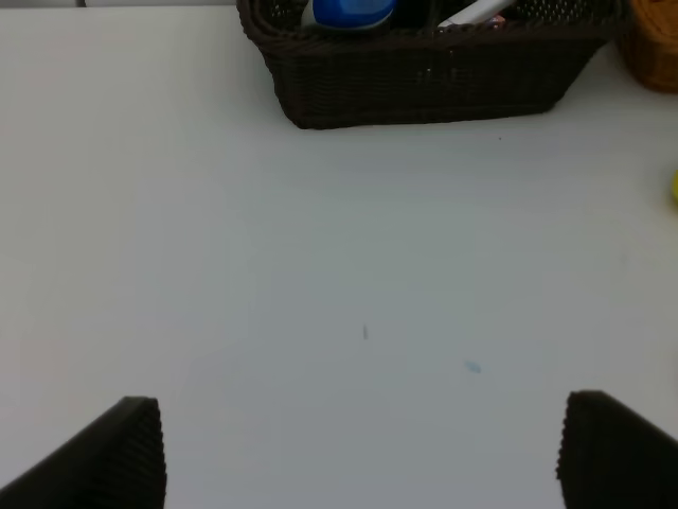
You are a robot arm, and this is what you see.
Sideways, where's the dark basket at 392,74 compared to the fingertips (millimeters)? It comes to 35mm right.
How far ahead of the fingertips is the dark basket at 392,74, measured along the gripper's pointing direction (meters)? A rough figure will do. Still 0.40m.
